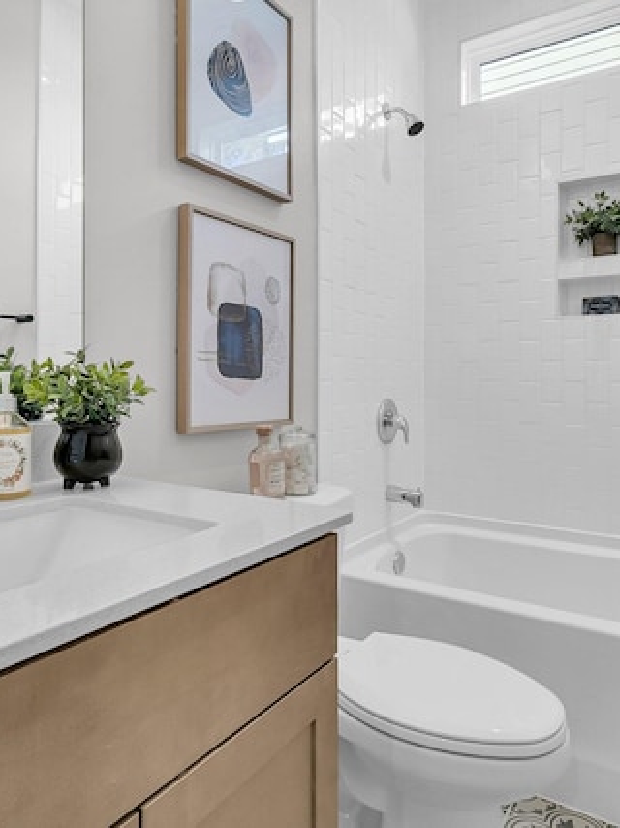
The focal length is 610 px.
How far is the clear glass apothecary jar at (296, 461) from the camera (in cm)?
166.3
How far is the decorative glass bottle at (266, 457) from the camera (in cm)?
158.9
